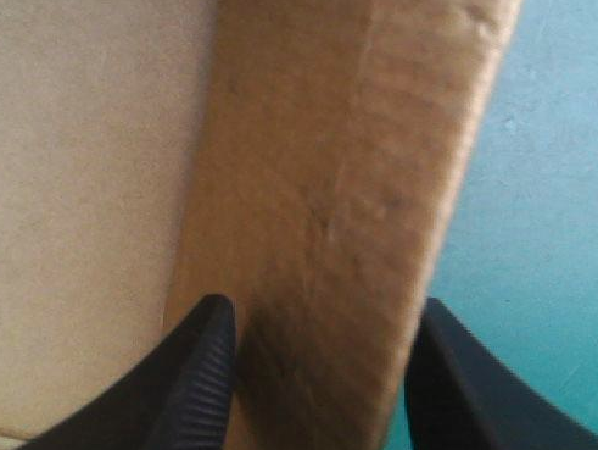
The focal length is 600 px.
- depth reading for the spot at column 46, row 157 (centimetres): 18.1
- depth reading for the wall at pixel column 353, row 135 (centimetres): 9.8
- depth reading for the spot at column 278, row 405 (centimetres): 11.7
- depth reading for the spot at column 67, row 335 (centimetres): 20.0
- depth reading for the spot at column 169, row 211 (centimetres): 18.7
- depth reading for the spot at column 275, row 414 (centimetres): 11.8
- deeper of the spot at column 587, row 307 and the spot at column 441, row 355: spot at column 587, row 307
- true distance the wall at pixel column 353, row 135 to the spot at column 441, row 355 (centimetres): 3.8
